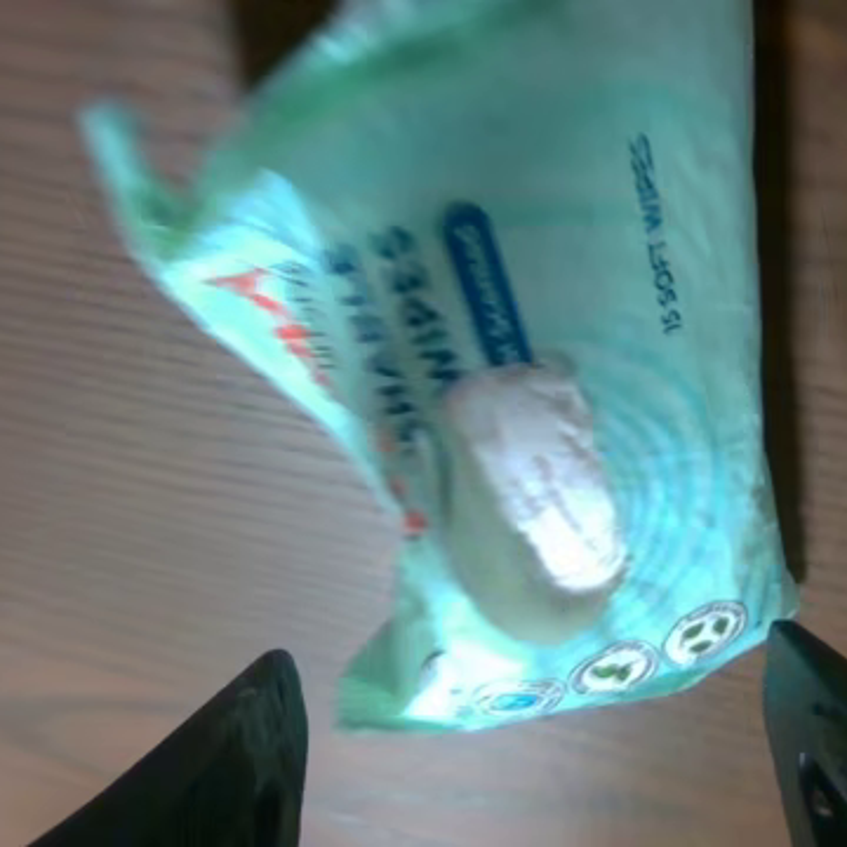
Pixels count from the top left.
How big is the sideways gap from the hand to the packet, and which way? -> left by 0.006 meters
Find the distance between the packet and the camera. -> roughly 0.076 meters
